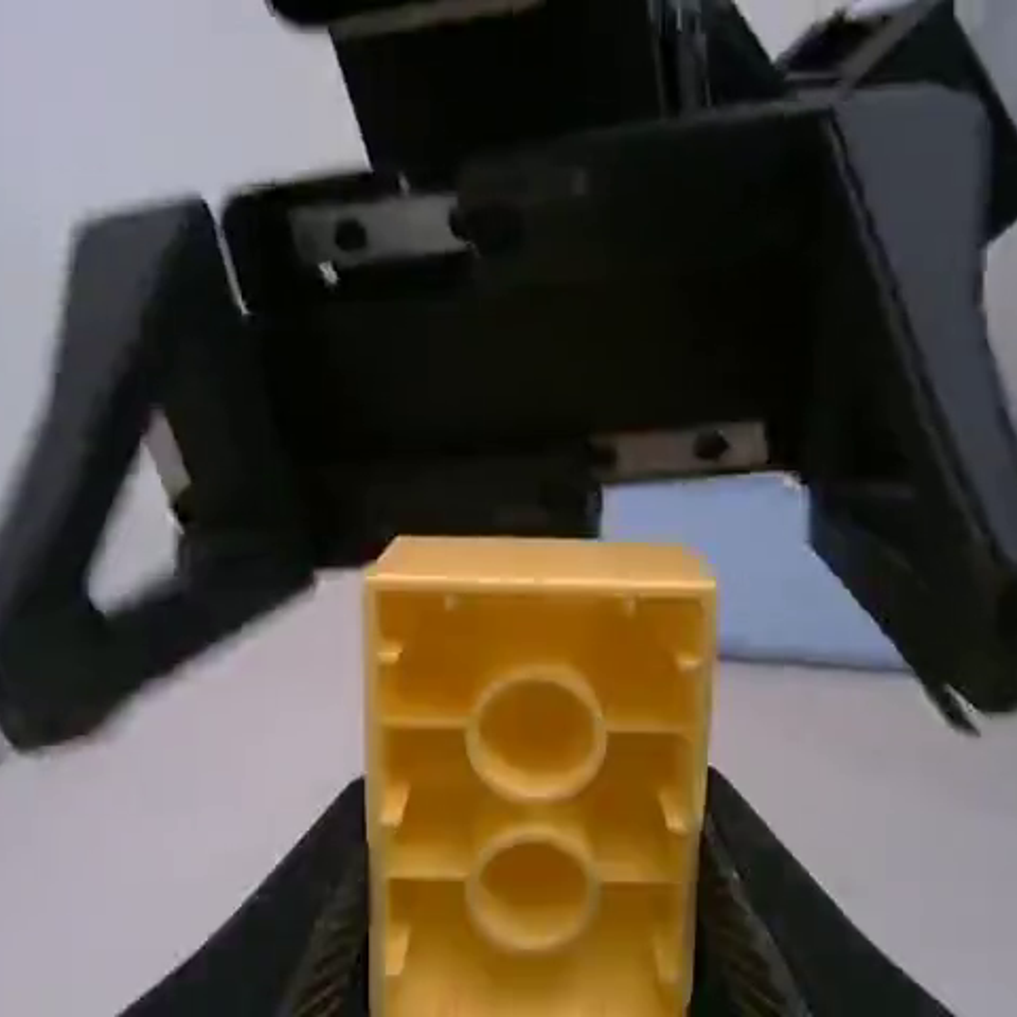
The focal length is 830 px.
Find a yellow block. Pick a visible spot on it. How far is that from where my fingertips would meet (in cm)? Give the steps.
Where the fingertips would meet: pixel (535, 817), depth ≈ 9.5 cm
Yellow block: pixel (539, 668), depth ≈ 7.5 cm
Forward = object depth − fingertip depth = 7.5 − 9.5 = -2.0 cm
Right of the fingertips ≈ 0.0 cm
Down from the fingertips ≈ -2.1 cm
Total distance = √(forward² + right² + down²) = √((-2.0)² + 0.0² + (-2.1)²) = 2.9 cm
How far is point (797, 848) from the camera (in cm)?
40.8
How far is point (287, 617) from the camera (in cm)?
62.0
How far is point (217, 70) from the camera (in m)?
0.673
